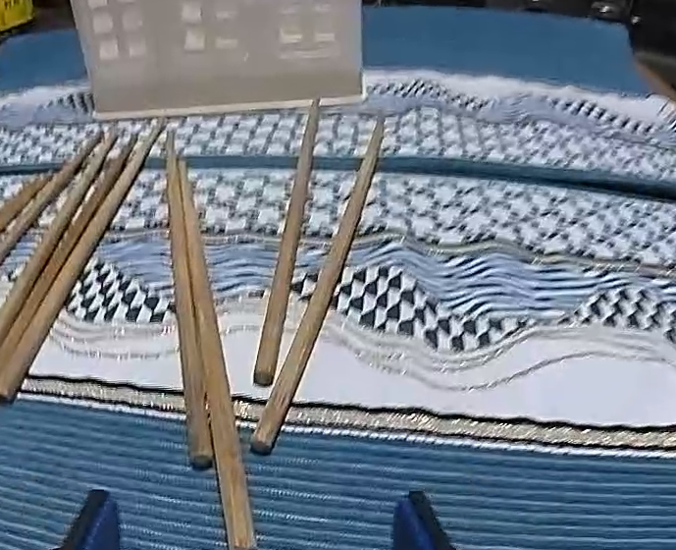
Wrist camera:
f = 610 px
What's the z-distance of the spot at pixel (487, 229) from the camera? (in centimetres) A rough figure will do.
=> 28
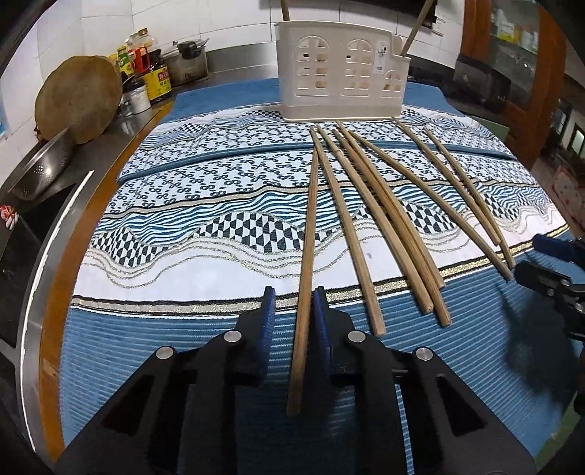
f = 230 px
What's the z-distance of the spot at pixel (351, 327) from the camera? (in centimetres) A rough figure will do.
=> 8
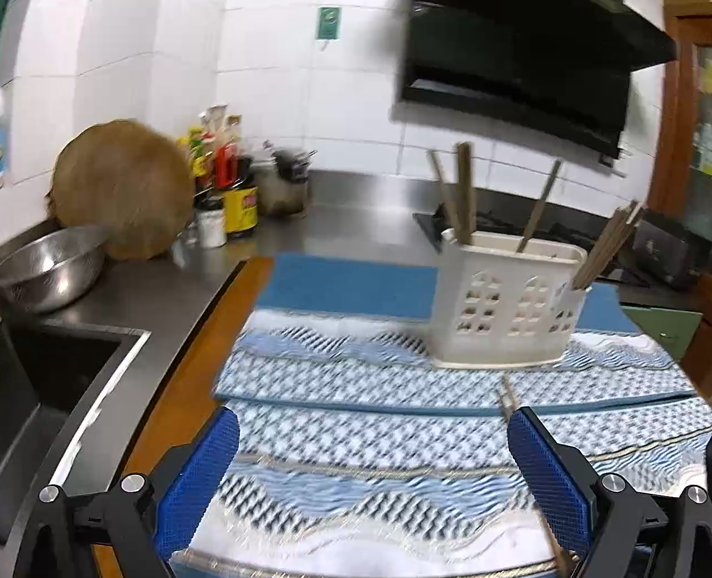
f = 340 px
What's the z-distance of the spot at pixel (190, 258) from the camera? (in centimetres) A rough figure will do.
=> 66
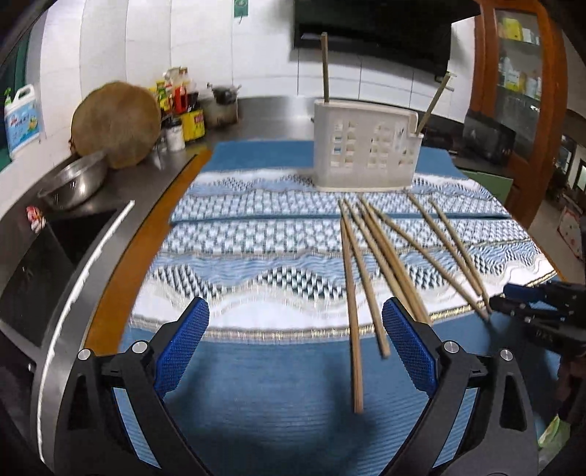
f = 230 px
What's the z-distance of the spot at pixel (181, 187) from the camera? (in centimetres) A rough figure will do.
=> 40
